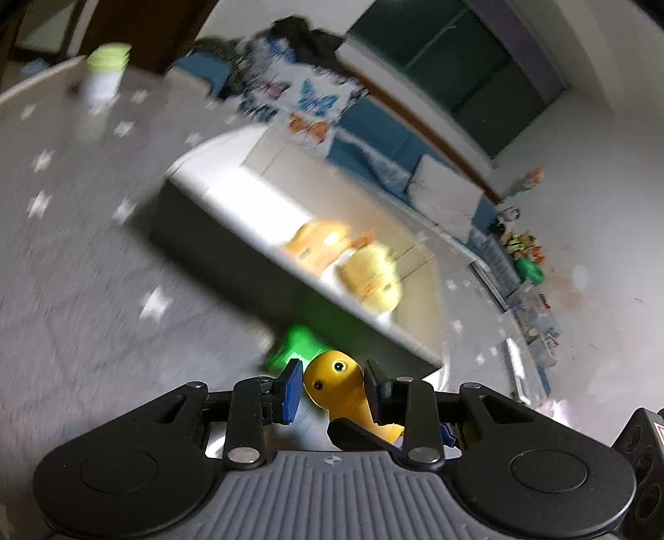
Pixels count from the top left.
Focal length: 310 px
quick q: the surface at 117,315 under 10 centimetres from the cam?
nope
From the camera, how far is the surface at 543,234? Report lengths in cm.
209.9
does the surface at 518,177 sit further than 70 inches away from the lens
yep
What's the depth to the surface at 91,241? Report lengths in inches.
7.3
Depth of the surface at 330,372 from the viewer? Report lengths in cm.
15.6
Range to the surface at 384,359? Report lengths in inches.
10.3
